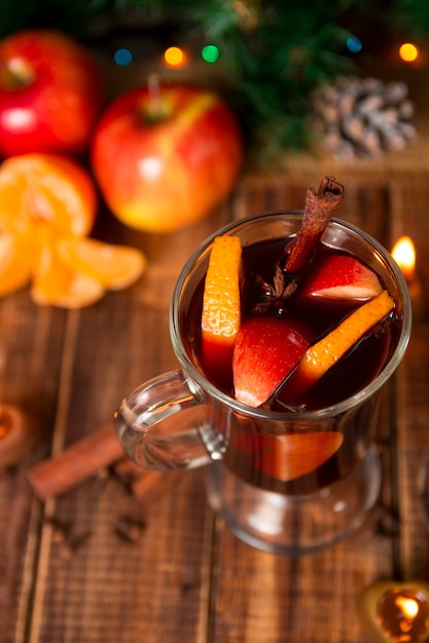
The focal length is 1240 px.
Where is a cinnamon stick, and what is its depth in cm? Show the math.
Position in the image: (314, 222)
Opposite edges: (289, 271), (334, 179)
Size in the image = sqrt((334 - 289)^2 + (271 - 179)^2) = 102 px
True size: about 3.5 cm
Depth = focal length * true size / size in the image = 1240 * 3.5 / 102 = 42.5 cm
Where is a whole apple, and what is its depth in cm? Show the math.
Position in the image: (166, 155)
Opposite edges: (104, 197), (230, 112)
Size in the image = sqrt((230 - 104)^2 + (197 - 112)^2) = 152 px
True size: about 7.3 cm
Depth = focal length * true size / size in the image = 1240 * 7.3 / 152 = 59.6 cm
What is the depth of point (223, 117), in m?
0.599
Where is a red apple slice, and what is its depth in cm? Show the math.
Position in the image: (264, 356)
Opposite edges: (241, 401), (286, 317)
Size in the image = sqrt((286 - 241)^2 + (401 - 317)^2) = 95 px
True size: about 3.3 cm
Depth = focal length * true size / size in the image = 1240 * 3.3 / 95 = 43.1 cm
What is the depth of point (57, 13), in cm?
65.9
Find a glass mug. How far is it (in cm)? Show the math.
Position in the image: (259, 436)
Opposite edges: (259, 217), (269, 550)
Size in the image = sqrt((269 - 259)^2 + (550 - 217)^2) = 333 px
True size: about 12.8 cm
Depth = focal length * true size / size in the image = 1240 * 12.8 / 333 = 47.7 cm
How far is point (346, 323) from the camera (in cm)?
43.7
